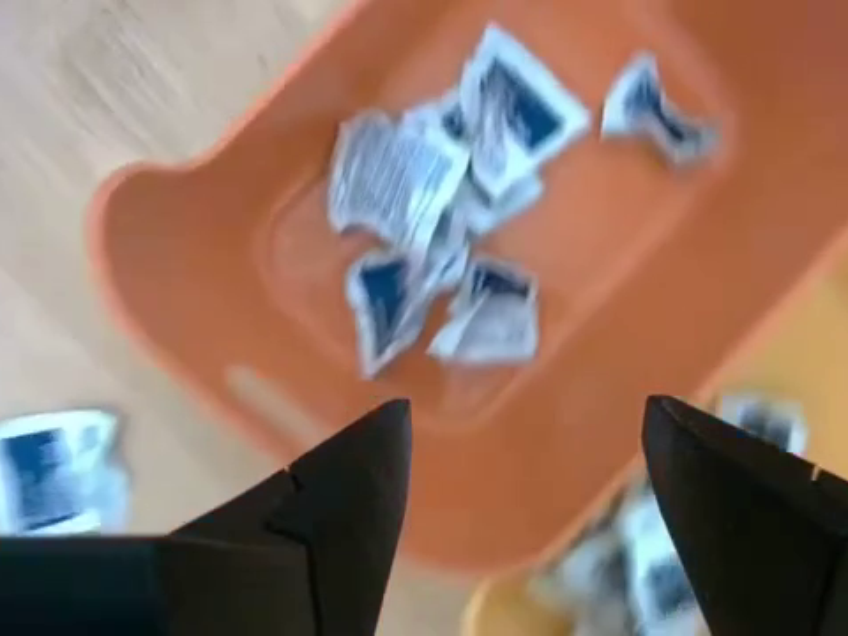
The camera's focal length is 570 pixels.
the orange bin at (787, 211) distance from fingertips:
12 cm
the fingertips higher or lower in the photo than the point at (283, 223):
lower
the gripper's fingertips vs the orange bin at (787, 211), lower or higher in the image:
lower
